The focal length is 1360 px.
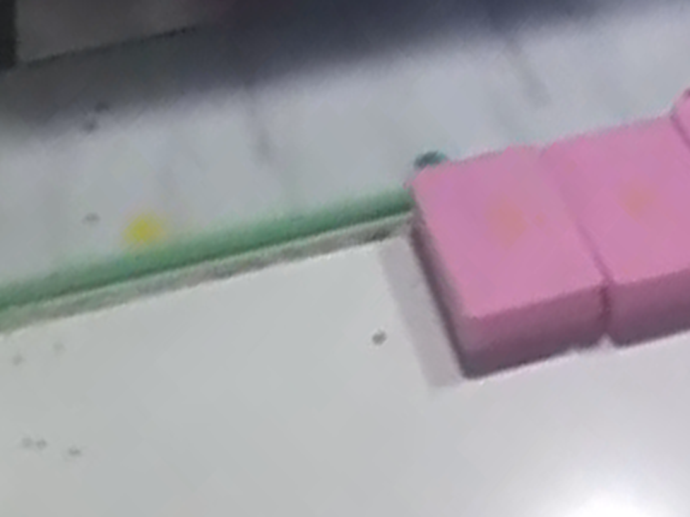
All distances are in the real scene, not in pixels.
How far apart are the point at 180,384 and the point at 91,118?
12.6 cm

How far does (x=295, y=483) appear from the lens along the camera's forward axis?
1.266 ft

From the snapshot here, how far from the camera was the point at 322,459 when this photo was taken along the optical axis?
0.389 metres

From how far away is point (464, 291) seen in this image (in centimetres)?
40.6

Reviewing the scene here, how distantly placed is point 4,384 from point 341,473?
0.109 m

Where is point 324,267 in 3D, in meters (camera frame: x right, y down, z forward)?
(-0.006, 0.003, 0.441)

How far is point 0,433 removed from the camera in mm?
409

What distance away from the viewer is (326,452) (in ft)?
1.283

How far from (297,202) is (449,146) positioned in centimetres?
5.4

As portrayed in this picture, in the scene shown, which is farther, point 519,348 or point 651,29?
point 651,29

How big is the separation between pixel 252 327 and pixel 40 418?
67 millimetres

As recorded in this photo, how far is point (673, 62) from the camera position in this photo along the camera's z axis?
47.2 cm

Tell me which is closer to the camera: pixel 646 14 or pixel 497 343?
pixel 497 343

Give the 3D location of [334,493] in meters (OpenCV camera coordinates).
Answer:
(-0.003, 0.065, 0.380)

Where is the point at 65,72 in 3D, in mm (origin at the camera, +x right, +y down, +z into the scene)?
(-103, -69, 526)

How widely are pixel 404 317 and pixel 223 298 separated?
2.37 inches

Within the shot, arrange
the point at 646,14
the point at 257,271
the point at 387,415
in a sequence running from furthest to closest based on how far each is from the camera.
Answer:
the point at 646,14 → the point at 257,271 → the point at 387,415

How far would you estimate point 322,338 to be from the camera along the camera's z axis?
0.420 metres

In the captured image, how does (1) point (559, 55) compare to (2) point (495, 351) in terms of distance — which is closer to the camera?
(2) point (495, 351)

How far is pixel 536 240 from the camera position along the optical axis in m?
0.412

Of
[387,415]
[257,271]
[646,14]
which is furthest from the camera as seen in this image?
[646,14]

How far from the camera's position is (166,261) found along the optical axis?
1.481 feet

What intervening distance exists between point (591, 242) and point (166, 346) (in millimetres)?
133
